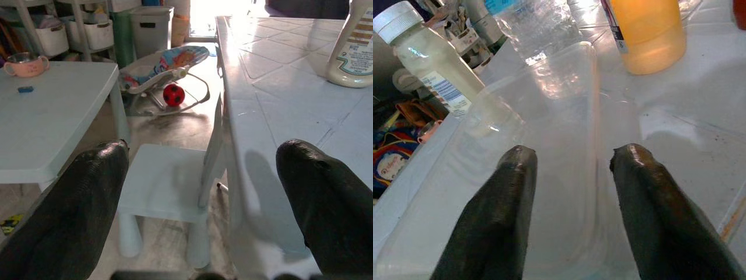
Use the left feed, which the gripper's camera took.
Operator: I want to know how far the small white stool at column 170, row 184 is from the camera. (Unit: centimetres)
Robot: 74.1 centimetres
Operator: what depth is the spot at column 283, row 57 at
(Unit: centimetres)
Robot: 39.1 centimetres
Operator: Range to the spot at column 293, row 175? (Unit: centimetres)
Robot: 8.6 centimetres
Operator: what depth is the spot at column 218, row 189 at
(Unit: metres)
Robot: 1.054 metres
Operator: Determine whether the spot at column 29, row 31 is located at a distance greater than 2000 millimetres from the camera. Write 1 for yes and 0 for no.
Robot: 0
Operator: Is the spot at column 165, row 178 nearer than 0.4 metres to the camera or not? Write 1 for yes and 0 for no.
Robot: 0
